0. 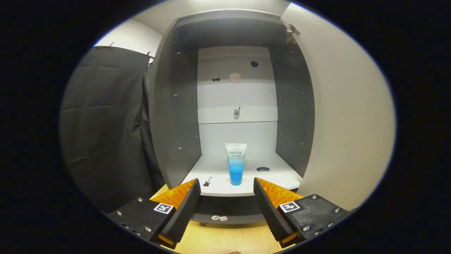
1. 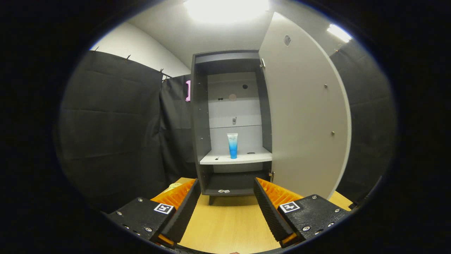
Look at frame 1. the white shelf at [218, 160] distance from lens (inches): 20
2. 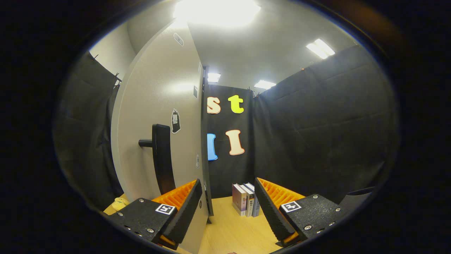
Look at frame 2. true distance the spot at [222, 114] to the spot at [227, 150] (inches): 20
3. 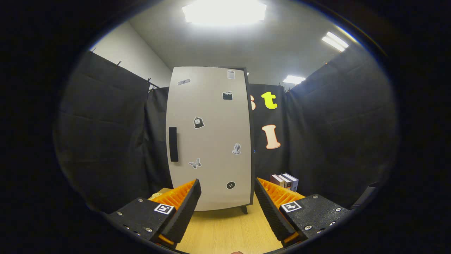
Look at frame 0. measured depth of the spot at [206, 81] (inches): 19
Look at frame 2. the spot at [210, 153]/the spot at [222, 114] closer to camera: spot at [210, 153]
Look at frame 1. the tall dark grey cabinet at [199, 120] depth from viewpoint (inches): 22
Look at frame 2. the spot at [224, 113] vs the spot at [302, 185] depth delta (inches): 29
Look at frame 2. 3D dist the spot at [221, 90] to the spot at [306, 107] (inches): 46
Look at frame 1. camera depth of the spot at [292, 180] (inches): 12
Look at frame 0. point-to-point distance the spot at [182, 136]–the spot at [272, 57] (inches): 22
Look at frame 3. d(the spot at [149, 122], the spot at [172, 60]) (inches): 83
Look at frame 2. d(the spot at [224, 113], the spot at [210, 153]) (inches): 23
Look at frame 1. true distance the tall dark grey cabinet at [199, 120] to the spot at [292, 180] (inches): 20
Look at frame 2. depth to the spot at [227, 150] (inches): 50
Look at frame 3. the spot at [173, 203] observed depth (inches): 3
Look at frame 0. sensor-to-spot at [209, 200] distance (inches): 16
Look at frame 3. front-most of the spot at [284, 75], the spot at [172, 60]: spot at [172, 60]
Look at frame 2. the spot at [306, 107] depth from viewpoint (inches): 30
